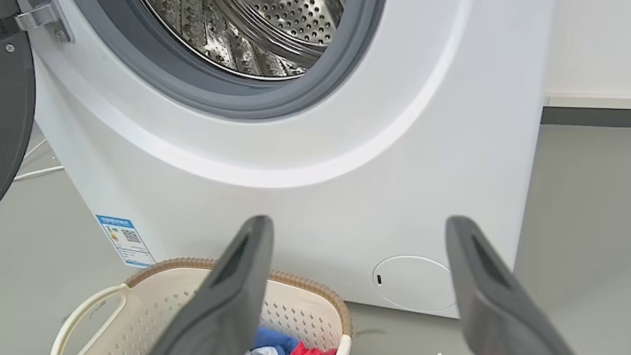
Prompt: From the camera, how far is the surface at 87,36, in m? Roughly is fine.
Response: Its depth is about 0.51 m.

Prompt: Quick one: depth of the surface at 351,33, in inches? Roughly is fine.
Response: It's roughly 16 in from the lens.

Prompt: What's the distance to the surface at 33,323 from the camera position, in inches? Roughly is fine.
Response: The surface at 33,323 sits about 29 in away.

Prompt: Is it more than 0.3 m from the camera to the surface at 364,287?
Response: yes

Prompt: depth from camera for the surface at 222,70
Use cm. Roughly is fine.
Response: 53 cm or so.

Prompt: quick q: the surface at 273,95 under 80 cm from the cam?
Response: yes

